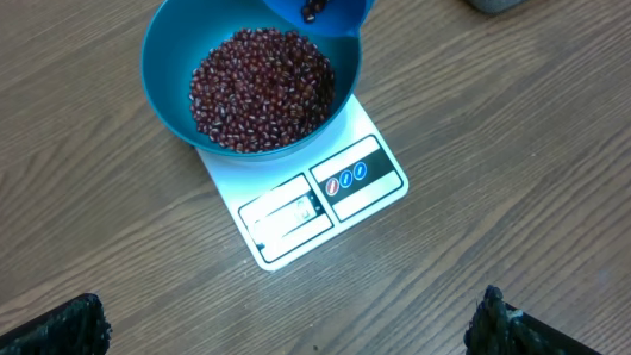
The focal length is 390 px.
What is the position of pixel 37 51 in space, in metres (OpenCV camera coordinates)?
(-0.305, -0.138, 0.407)

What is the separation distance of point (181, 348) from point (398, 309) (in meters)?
0.189

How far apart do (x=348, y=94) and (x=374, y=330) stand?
0.197m

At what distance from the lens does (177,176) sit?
1.204 feet

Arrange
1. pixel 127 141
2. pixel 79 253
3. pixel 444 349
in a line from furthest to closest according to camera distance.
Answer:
1. pixel 127 141
2. pixel 79 253
3. pixel 444 349

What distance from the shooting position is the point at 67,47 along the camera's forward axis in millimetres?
408

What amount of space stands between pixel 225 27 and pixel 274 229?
0.616 feet

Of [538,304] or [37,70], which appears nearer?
[538,304]

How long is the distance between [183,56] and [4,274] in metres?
0.263

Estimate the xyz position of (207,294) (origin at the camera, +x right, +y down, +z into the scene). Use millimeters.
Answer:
(-96, 104, 337)

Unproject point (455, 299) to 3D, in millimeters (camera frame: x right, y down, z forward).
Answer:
(120, 105, 337)

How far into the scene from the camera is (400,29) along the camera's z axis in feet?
1.343

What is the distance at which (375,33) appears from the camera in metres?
0.408

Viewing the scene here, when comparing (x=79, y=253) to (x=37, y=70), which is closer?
(x=79, y=253)

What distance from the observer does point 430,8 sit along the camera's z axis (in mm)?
416

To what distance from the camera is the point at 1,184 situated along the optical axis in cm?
36.6

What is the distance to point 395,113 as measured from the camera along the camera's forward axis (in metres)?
0.383

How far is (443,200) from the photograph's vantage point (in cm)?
36.0

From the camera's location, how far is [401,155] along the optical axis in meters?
0.372

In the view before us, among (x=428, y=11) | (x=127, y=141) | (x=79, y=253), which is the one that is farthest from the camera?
(x=428, y=11)

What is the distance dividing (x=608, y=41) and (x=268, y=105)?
0.354 m

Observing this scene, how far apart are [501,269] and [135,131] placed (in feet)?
1.208
